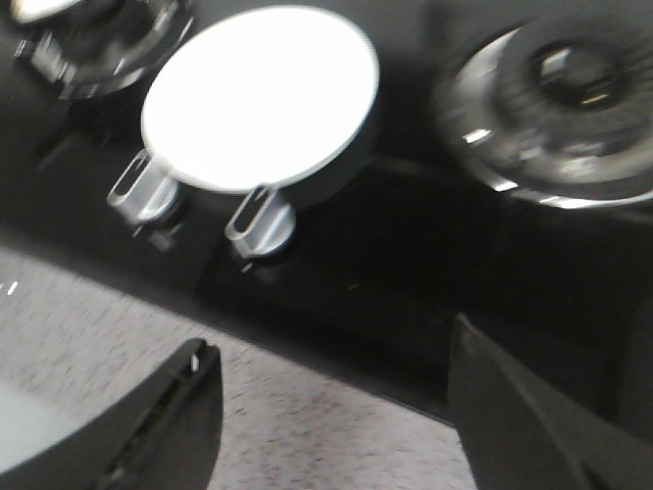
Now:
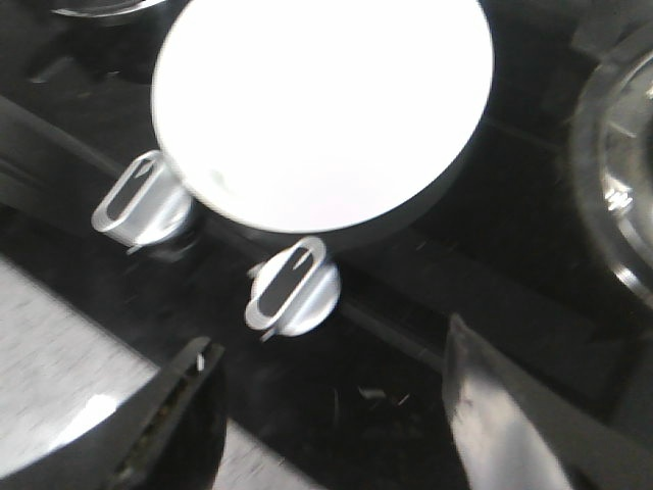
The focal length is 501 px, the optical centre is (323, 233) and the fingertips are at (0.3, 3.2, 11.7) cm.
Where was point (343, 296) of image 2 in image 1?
[299, 230]
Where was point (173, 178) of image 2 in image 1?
[161, 172]
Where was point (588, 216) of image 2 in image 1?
[453, 148]
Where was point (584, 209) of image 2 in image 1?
[449, 145]
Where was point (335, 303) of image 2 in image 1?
[292, 231]
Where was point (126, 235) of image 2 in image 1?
[131, 210]
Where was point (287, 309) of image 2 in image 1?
[255, 228]
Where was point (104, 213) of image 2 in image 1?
[114, 192]
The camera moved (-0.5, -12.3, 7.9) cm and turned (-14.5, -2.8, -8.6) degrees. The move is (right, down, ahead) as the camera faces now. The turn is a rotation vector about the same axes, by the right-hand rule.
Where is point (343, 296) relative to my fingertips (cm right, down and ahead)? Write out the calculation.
Same point in image 1: (299, 230)
Lens distortion: small
Corrected for the turn = (299, 230) rotated by (14.5, 2.8, 8.6) degrees = (334, 99)
Shift in y = 99 - 296 = -197 px
Pixels from centre = 99 - 233 = -134 px
Depth = (focal length * move down - pixels from centre * move ahead) / shift = (501 * (-12.3) - (-134) * 7.9) / (-197) = (-6162.3 - (-1058.6)) / (-197) = -5103.7 / (-197) = 25.9 cm
Right of the camera = (x - centre x) * depth / focal length = (343 - 323) * 25.9 / 501 = 1.0 cm
Down from the camera = (y - centre y) * depth / focal length = (296 - 233) * 25.9 / 501 = 3.3 cm
Offset = (right, down, depth) - fingertips = (1.0, 3.3, 25.9) - (0.3, 3.2, 11.7) = (0.7, 0.1, 14.2) cm
Between the fingers? no
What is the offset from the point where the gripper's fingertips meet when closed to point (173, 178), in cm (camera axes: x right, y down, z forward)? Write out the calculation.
Same point in image 1: (161, 172)
Lens distortion: small
Corrected for the turn = (161, 172) rotated by (14.5, 2.8, 8.6) degrees = (198, 15)
Shift in y = 15 - 178 = -163 px
Pixels from centre = 15 - 233 = -218 px
Depth = (focal length * move down - pixels from centre * move ahead) / shift = (501 * (-12.3) - (-218) * 7.9) / (-163) = (-6162.3 - (-1722.2)) / (-163) = -4440.1 / (-163) = 27.2 cm
Right of the camera = (x - centre x) * depth / focal length = (173 - 323) * 27.2 / 501 = -8.1 cm
Down from the camera = (y - centre y) * depth / focal length = (178 - 233) * 27.2 / 501 = -3.0 cm
Offset = (right, down, depth) - fingertips = (-8.1, -3.0, 27.2) - (0.3, 3.2, 11.7) = (-8.4, -6.2, 15.5) cm
Between the fingers? no
